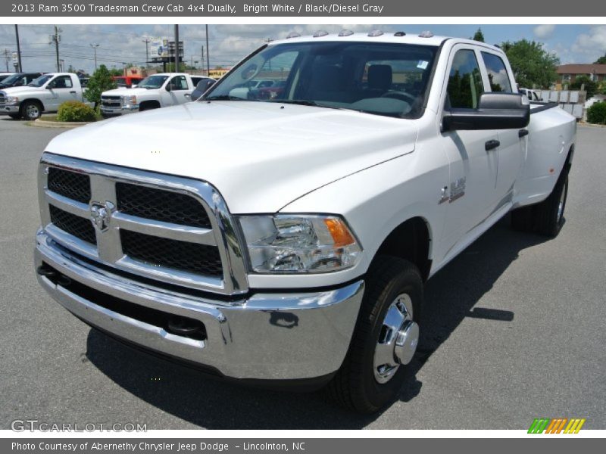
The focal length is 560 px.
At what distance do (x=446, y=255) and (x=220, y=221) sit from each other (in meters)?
1.87

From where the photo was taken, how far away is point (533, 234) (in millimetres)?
6465

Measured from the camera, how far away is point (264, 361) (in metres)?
2.30

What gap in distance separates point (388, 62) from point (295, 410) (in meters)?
2.31

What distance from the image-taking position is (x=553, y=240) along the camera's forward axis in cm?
623

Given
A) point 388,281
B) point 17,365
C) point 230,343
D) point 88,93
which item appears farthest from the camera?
point 88,93

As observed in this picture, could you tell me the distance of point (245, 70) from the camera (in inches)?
172

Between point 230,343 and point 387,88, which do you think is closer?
point 230,343

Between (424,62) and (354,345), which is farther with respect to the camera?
(424,62)

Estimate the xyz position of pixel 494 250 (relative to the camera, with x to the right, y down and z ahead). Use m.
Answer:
(2.01, 0.24, 5.83)

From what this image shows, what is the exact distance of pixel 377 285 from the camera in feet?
8.62

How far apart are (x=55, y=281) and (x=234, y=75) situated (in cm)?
224

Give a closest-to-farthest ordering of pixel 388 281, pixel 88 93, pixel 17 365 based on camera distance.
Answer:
pixel 388 281, pixel 17 365, pixel 88 93

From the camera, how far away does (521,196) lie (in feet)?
16.9

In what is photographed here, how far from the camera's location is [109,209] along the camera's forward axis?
8.12 feet

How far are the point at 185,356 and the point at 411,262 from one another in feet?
4.93

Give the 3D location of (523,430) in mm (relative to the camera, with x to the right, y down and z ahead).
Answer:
(1128, 1043, 2836)

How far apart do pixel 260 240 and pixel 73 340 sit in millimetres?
1992

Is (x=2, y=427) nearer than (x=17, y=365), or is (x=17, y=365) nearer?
(x=2, y=427)

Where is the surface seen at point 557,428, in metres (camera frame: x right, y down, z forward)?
(1.32, 1.05, 2.88)

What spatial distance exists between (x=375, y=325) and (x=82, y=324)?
7.18 feet

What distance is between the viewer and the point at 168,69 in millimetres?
75188

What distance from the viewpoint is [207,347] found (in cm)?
229
